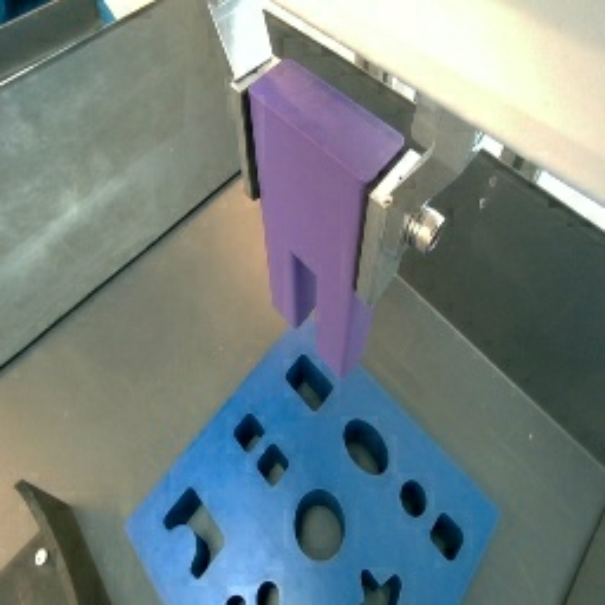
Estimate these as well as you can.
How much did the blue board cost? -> Can't tell from the photo.
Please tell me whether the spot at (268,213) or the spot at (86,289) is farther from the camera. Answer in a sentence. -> The spot at (86,289) is farther.
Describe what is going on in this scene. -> A gripper holds a purple two-pronged piece above a blue board with cutouts of various shapes. The board lies on a flat grey-brown surface with dark grey walls around it.
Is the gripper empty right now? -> No, the gripper is holding something.
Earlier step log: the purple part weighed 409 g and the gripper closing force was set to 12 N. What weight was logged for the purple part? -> The purple part's logged weight was 409 g.
